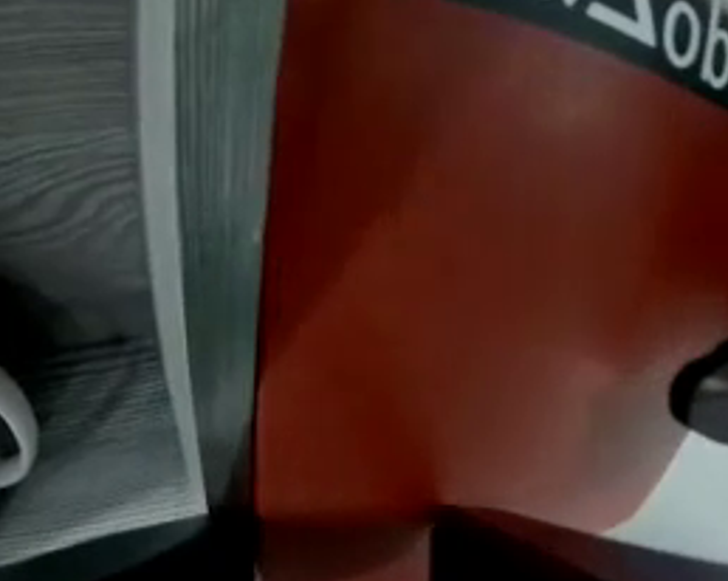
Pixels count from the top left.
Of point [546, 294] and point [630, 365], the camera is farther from point [630, 365].
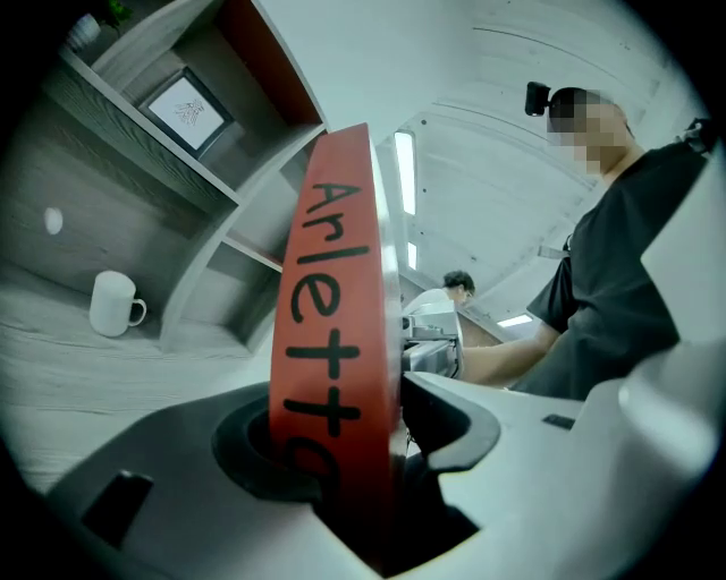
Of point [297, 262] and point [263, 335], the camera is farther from point [263, 335].
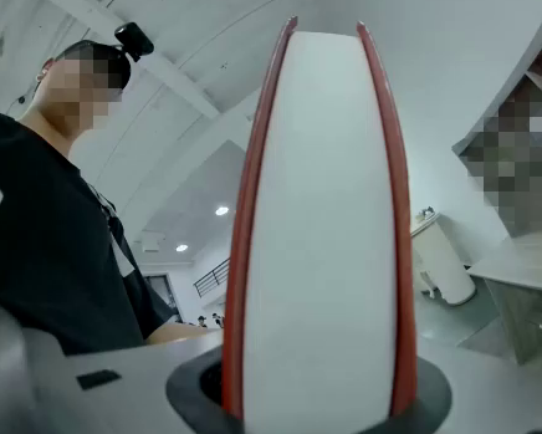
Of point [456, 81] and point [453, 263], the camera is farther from point [453, 263].
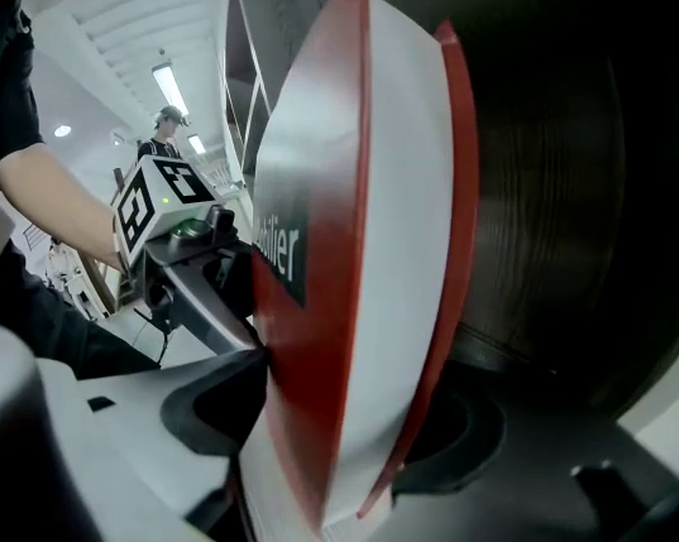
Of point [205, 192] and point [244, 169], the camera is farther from point [244, 169].
